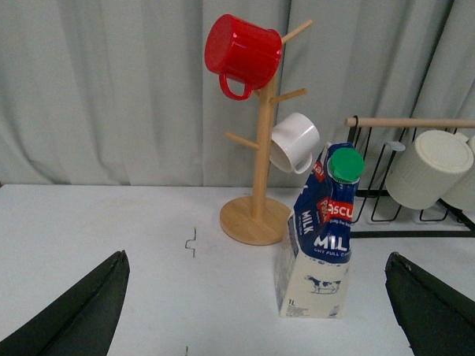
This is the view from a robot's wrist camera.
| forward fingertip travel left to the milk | 15.0 centimetres |
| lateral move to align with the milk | right: 8.2 centimetres |
